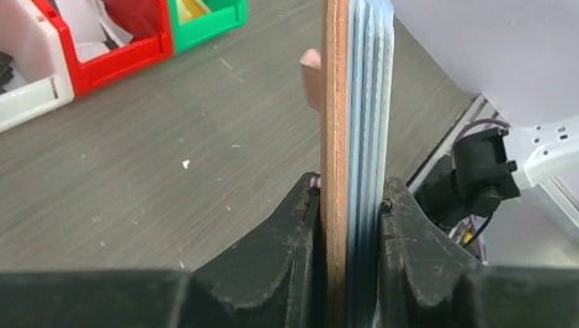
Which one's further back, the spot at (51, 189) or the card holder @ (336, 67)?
My answer is the spot at (51, 189).
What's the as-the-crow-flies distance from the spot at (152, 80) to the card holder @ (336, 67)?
0.517m
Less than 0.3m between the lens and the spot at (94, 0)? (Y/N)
N
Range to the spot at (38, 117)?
Its depth is about 0.509m.
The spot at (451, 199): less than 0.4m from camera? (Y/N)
N
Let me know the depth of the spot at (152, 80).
About 0.589m from the camera.
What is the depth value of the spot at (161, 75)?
The depth is 0.600m.
